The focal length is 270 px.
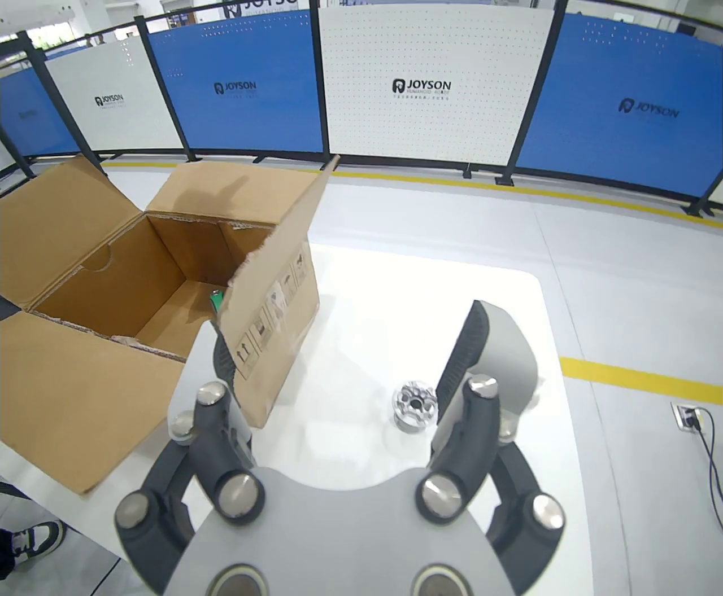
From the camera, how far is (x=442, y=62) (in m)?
1.769

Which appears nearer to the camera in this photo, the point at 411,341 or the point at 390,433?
the point at 390,433

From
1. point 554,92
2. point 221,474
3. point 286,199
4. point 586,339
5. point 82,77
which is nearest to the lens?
point 221,474

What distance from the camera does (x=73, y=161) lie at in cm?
38.6

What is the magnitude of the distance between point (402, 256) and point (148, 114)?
3250 millimetres

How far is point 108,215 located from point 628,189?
3054mm

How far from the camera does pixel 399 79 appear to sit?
6.256ft

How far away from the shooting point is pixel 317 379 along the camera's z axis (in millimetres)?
408

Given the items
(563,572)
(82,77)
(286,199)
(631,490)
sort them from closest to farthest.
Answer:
1. (563,572)
2. (286,199)
3. (631,490)
4. (82,77)

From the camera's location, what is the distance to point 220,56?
80.88 inches

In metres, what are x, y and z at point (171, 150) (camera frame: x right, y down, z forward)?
(-1.854, -1.427, 2.729)

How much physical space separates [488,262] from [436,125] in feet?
4.018

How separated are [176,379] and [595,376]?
4.574 ft

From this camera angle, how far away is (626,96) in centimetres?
157.0

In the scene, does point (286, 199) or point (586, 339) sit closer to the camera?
point (286, 199)

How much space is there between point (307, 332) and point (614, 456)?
1119mm

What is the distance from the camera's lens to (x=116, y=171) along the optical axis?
257.7cm

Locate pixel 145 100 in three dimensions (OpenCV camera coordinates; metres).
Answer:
(-1.927, -1.760, 2.404)

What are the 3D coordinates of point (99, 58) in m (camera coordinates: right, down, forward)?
(-2.268, -2.081, 2.190)

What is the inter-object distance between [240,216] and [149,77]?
2.987 m

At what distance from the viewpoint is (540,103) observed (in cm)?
176.2

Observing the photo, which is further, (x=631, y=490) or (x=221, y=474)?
(x=631, y=490)

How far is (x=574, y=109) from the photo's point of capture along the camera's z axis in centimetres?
172.2
